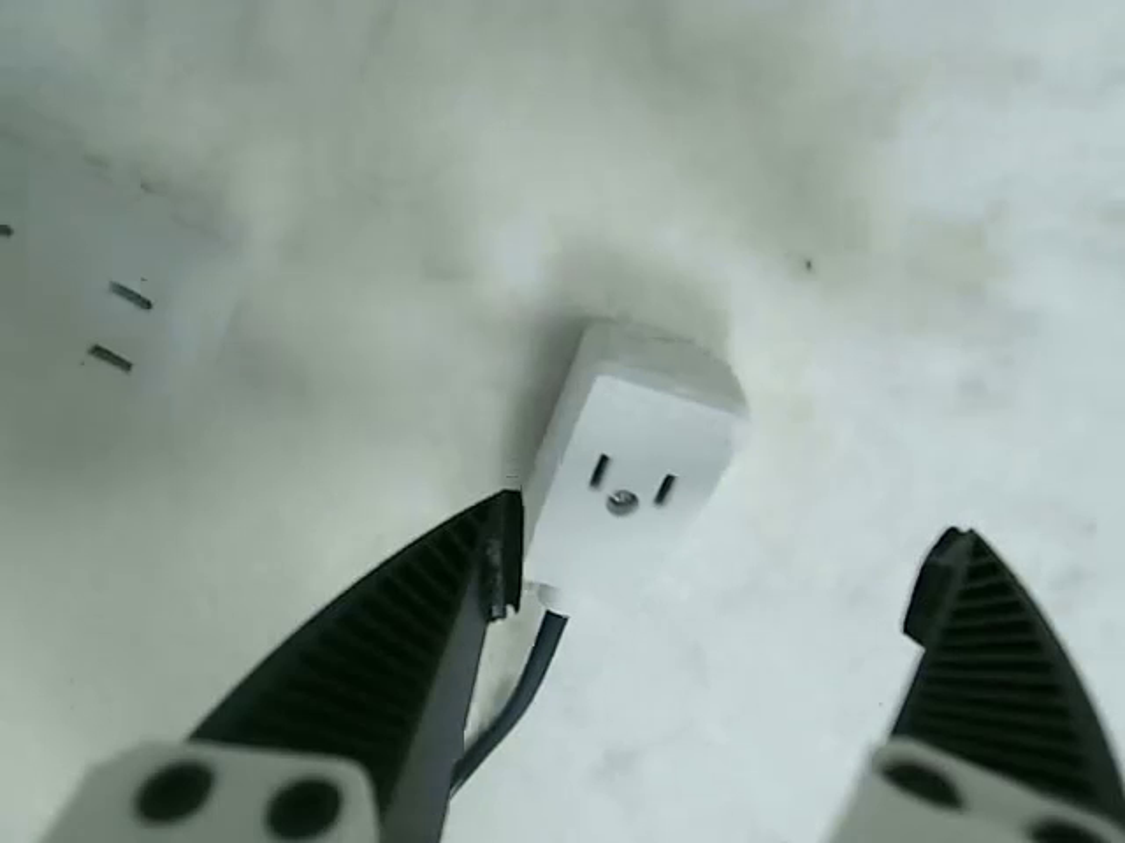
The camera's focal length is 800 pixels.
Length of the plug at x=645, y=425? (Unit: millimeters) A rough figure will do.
61 mm.

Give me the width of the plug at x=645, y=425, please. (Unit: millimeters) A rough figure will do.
34 mm.

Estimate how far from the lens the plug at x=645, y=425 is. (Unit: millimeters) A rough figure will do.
149 mm.

